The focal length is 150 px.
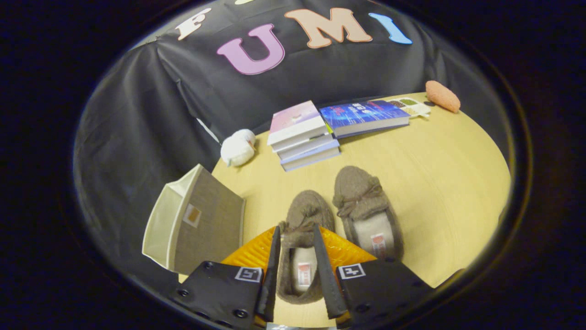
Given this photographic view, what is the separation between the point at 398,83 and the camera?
1.744 feet

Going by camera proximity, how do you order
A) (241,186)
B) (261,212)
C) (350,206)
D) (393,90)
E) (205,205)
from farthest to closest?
(393,90)
(241,186)
(261,212)
(205,205)
(350,206)

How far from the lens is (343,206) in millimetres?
214

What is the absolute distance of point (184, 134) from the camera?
0.614 m

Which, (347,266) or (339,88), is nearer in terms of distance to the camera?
(347,266)

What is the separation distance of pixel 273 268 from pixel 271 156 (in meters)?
0.461

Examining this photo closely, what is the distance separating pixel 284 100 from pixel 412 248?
825 millimetres

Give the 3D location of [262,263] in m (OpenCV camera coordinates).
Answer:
(-0.022, 0.068, 0.078)

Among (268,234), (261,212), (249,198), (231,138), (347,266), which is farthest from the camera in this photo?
(231,138)

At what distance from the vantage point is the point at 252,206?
1.257ft

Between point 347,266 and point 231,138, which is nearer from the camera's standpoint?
point 347,266

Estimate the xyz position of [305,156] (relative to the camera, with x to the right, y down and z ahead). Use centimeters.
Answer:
(2.0, -4.6, 39.4)

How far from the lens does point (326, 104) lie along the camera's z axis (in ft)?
2.326

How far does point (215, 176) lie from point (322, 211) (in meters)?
0.531

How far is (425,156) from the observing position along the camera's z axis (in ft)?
0.864

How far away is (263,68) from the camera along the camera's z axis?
1.816 feet

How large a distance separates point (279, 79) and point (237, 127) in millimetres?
392

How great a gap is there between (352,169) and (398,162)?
13.7 cm

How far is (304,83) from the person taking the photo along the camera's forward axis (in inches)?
24.46

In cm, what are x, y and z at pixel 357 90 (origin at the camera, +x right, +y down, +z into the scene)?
(31.1, -47.9, 62.4)

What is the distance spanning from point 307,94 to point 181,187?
710 mm

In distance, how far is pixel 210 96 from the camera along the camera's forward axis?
63.5 cm

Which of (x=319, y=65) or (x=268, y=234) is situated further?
(x=319, y=65)
